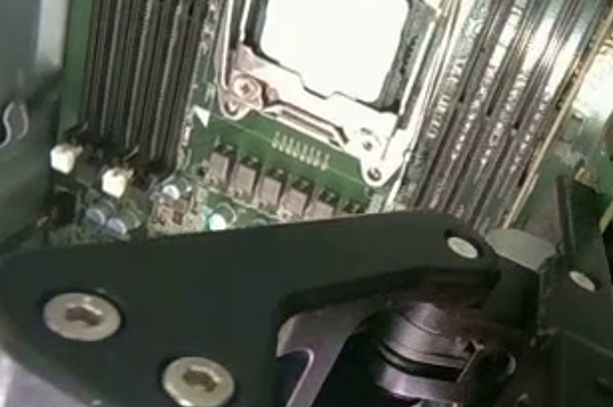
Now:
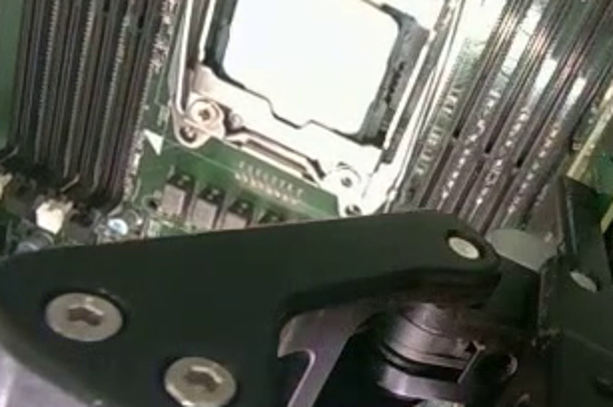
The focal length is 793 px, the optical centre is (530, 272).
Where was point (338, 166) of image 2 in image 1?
[360, 132]
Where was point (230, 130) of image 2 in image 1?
[267, 103]
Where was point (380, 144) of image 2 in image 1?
[396, 111]
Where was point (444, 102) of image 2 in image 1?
[450, 72]
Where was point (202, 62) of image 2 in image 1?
[243, 43]
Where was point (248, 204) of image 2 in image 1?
[283, 170]
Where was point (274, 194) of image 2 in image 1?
[306, 160]
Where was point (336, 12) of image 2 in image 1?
out of view
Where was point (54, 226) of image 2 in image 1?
[118, 190]
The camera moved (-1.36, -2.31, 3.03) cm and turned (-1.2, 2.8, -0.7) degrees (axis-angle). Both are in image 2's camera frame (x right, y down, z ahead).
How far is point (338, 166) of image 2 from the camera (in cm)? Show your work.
In image 1: (360, 132)
Lens distortion: small
Corrected for the turn = (360, 132) rotated by (1.2, -2.8, 0.7) degrees = (320, 111)
Disparity in y = 111 - 166 = -55 px
Pixels from centre = 111 - 272 = -161 px
Depth = (focal length * move down - pixels from centre * move ahead) / disparity = (793 * (-2.31) - (-161) * 3.03) / (-55) = (-1831.83 - (-487.83)) / (-55) = -1344 / (-55) = 24.4 cm
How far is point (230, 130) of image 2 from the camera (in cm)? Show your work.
In image 1: (267, 103)
Lens distortion: small
Corrected for the turn = (267, 103) rotated by (1.2, -2.8, 0.7) degrees = (224, 79)
Disparity in y = 79 - 130 = -51 px
Pixels from centre = 79 - 272 = -193 px
Depth = (focal length * move down - pixels from centre * move ahead) / disparity = (793 * (-2.31) - (-193) * 3.03) / (-51) = (-1831.83 - (-584.79)) / (-51) = -1247.04 / (-51) = 24.5 cm
